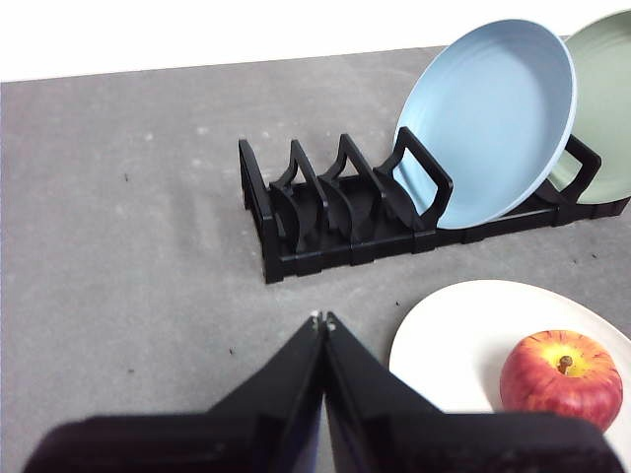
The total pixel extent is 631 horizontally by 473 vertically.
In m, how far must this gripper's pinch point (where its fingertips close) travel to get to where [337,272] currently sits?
0.284

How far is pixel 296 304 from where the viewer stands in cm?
38.6

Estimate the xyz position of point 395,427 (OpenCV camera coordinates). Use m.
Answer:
(0.009, 0.023, 0.054)

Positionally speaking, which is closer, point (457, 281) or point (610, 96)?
point (457, 281)

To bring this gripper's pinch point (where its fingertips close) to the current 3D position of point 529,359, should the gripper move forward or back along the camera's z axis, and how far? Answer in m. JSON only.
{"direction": "forward", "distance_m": 0.159}

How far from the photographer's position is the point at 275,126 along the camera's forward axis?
1.954 feet

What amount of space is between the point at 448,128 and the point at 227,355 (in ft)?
1.035

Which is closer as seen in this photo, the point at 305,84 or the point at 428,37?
the point at 305,84

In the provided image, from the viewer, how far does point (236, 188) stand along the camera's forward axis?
497 mm

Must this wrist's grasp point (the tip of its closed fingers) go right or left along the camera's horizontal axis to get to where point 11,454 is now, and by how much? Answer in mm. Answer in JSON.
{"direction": "left", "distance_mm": 200}

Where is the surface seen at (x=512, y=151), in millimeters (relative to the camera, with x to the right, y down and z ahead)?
(168, -77, 401)

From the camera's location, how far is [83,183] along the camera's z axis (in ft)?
1.592

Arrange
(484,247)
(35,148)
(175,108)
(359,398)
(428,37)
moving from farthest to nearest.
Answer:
1. (428,37)
2. (175,108)
3. (35,148)
4. (484,247)
5. (359,398)

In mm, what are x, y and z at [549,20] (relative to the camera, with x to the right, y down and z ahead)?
(440, -423, 874)

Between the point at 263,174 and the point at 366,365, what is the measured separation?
0.442 m

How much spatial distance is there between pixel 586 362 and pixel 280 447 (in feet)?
0.911

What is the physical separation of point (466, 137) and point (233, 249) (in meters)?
0.257

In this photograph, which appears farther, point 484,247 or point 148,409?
point 484,247

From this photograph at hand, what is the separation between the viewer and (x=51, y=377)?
1.067ft

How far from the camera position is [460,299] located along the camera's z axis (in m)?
0.381

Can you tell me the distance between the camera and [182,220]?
0.454 metres

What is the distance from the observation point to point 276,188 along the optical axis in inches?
18.05

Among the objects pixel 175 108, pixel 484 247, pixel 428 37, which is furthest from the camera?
pixel 428 37

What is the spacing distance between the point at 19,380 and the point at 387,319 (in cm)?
28.1

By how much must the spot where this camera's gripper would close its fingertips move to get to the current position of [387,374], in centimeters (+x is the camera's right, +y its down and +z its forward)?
(1.3, 0.1, -4.1)

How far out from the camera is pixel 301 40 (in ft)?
2.454

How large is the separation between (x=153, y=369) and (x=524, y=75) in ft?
1.316
